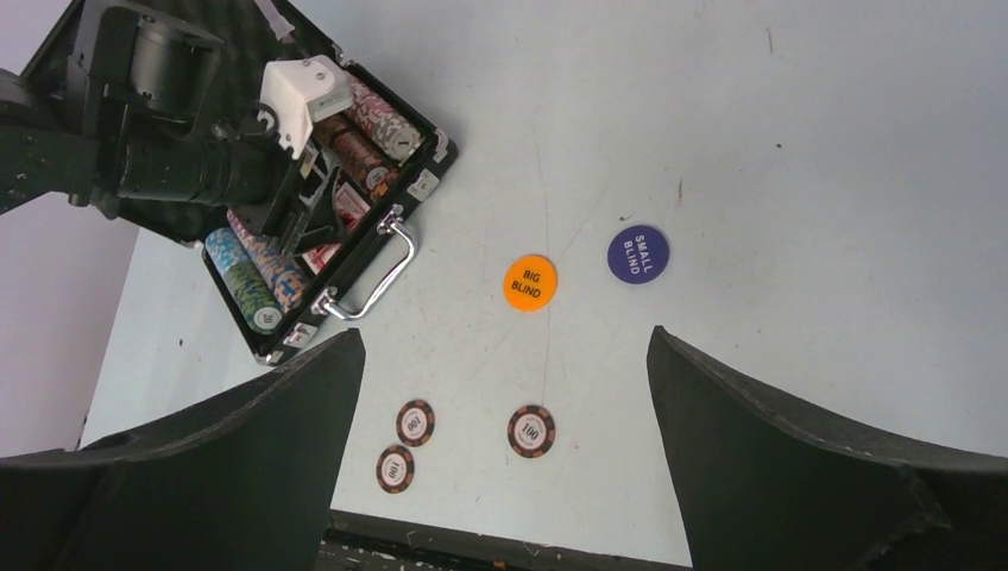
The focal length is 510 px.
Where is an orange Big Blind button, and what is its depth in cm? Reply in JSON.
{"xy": [530, 280], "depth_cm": 43.9}
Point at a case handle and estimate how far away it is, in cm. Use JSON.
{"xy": [390, 226], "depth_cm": 49.3}
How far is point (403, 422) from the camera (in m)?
0.456
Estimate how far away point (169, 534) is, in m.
0.064
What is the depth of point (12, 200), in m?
0.287
